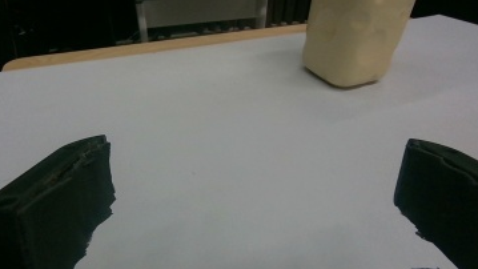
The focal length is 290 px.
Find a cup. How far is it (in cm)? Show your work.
Location: (360, 32)
Opposite edges: (307, 20), (401, 36)
Size in the image = √((401 - 307)² + (36 - 20)²) = 95 px
Physical size ≈ 10.0 cm
Distance = focal length · physical size / size in the image = 290 · 10.0 / 95 = 30.5 cm
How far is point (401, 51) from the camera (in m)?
0.43
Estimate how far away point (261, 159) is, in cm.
23.5
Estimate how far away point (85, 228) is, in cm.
7.4
